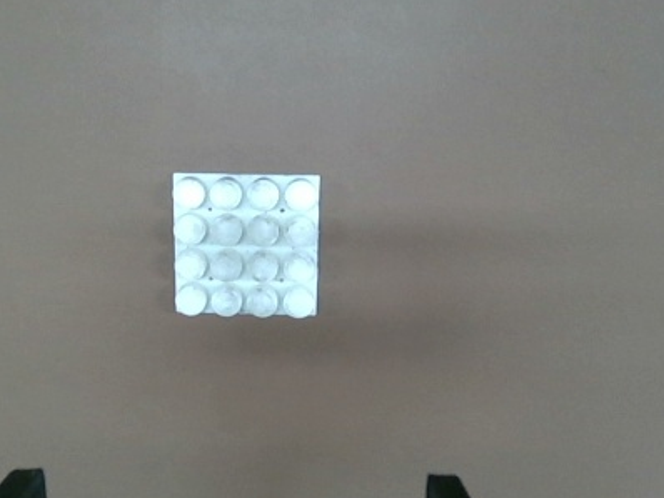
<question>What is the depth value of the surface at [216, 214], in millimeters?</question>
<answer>about 554 mm</answer>
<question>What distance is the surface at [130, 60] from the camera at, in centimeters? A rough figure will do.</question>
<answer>about 54 cm</answer>
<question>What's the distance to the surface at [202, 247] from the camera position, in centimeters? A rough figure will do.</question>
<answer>about 56 cm</answer>
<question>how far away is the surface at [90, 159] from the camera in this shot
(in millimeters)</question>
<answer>about 560 mm</answer>
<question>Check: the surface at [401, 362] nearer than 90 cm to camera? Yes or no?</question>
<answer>yes</answer>
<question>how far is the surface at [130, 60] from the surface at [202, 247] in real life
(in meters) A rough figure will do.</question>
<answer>about 0.17 m</answer>
